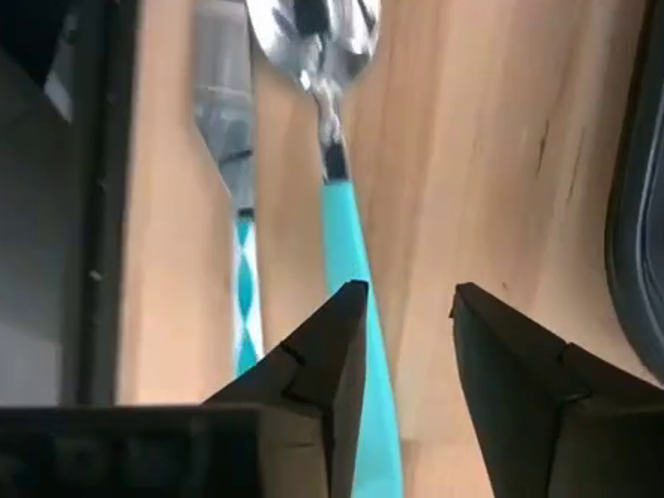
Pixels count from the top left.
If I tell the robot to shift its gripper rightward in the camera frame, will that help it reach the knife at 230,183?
no
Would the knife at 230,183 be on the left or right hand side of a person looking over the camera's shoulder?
left
